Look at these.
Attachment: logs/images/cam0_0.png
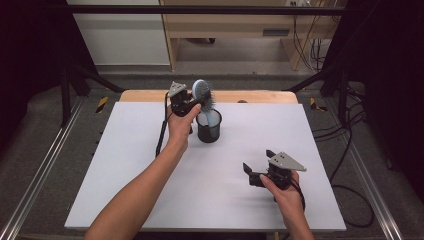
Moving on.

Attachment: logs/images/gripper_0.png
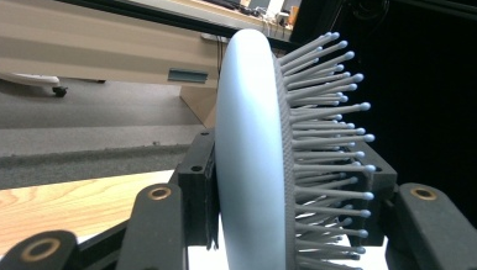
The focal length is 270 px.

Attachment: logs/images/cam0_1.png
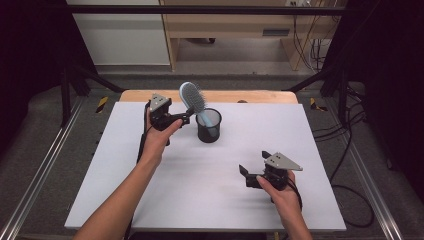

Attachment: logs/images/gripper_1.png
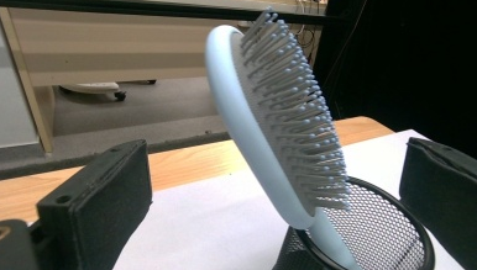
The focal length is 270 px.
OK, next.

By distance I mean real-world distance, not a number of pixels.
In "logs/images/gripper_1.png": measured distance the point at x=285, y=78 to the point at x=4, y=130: 1.40 m
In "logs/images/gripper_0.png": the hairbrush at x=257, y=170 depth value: 0.07 m
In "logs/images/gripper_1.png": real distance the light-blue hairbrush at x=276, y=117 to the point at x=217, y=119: 1.59 m
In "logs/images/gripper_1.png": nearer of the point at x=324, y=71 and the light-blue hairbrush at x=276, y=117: the light-blue hairbrush at x=276, y=117
